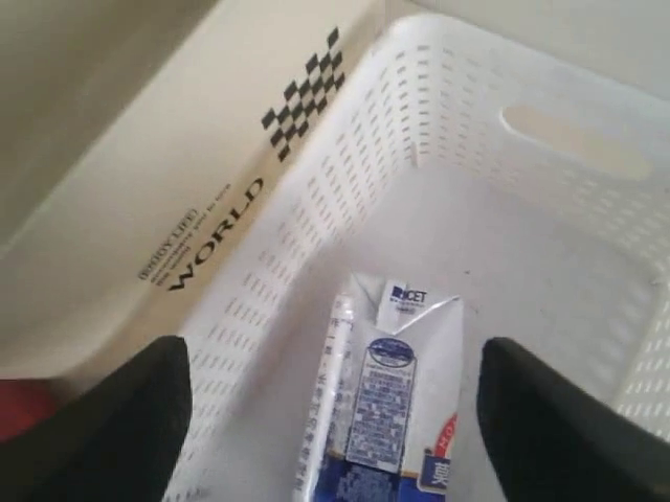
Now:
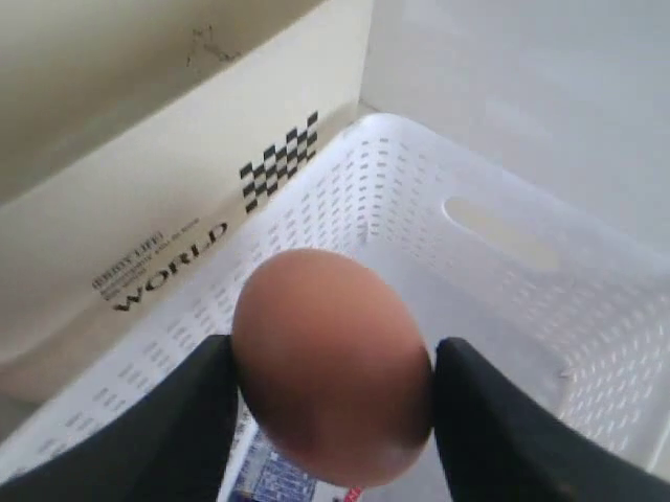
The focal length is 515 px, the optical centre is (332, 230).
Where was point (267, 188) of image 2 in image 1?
[297, 129]
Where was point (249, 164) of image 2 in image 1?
[271, 111]
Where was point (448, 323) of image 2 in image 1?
[519, 245]
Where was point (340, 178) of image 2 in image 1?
[377, 104]
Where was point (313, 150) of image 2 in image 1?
[341, 72]
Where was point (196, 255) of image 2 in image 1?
[237, 218]
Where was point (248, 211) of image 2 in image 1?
[282, 159]
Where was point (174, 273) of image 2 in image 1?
[220, 241]
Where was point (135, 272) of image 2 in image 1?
[179, 252]
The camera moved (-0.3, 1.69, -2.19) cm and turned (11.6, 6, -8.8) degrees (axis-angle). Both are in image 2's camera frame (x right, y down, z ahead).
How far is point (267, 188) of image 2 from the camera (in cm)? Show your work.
Same point in image 1: (297, 129)
Lens distortion: small
With the camera's turn undone = (297, 129) rotated by (-11.6, -6, 8.8) degrees = (251, 225)
Disparity in y = 225 - 188 = 37 px
Pixels from centre = 225 - 230 = -5 px
Depth = (focal length · move down - pixels from centre · move ahead) / disparity = (515 · 1.69 - (-5) · (-2.19)) / 37 = (870.35 - 10.95) / 37 = 859.4 / 37 = 23.2 cm
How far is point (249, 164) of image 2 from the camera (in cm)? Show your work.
Same point in image 1: (271, 111)
Lens distortion: small
With the camera's turn undone = (271, 111) rotated by (-11.6, -6, 8.8) degrees = (229, 204)
Disparity in y = 204 - 164 = 40 px
Pixels from centre = 204 - 230 = -26 px
Depth = (focal length · move down - pixels from centre · move ahead) / disparity = (515 · 1.69 - (-26) · (-2.19)) / 40 = (870.35 - 56.94) / 40 = 813.41 / 40 = 20.3 cm
